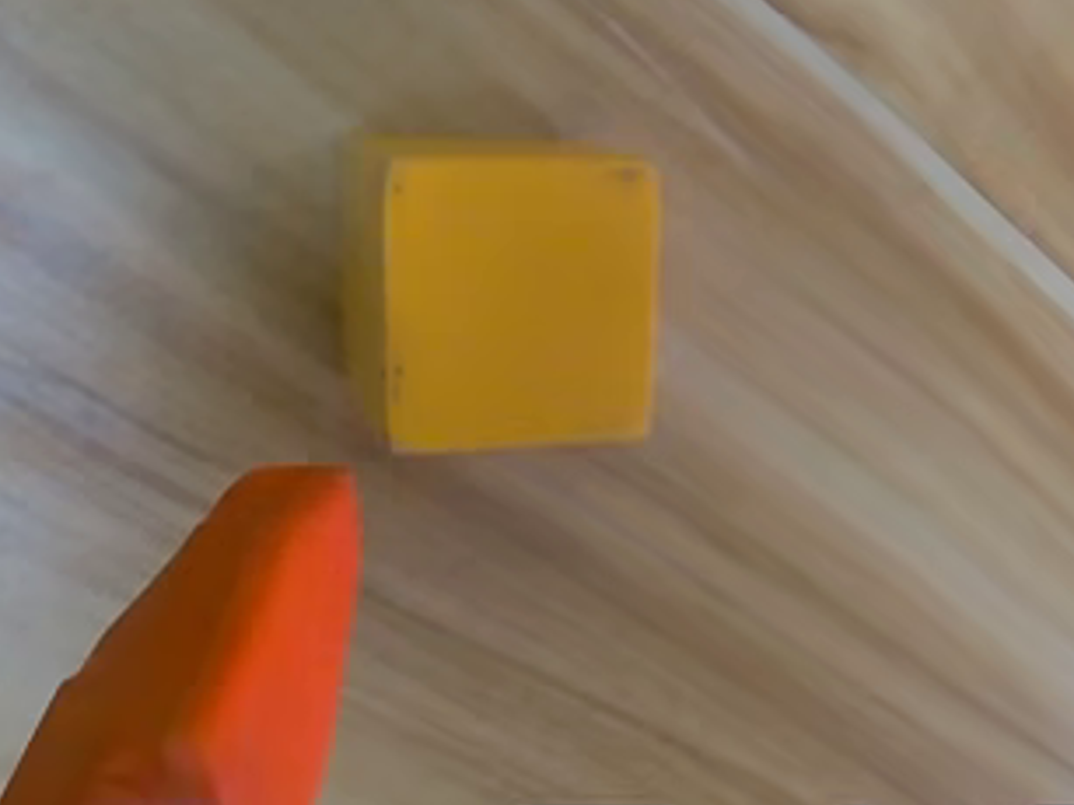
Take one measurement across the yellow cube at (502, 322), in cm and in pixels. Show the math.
Actual size ~ 4.1 cm
Edges: (502, 145), (502, 446)
Size in pixels = 446 - 145 = 301 px
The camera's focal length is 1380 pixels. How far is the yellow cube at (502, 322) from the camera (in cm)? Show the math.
Distance from the camera = focal length * actual size / size in pixels = 1380 * 4.1 / 301 = 18.8 cm
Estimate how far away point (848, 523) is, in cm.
26.3
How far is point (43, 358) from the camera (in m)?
0.205
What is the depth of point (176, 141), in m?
0.204
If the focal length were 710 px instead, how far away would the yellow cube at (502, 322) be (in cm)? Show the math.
Distance from the camera = focal length * actual size / size in pixels = 710 * 4.1 / 301 = 9.7 cm
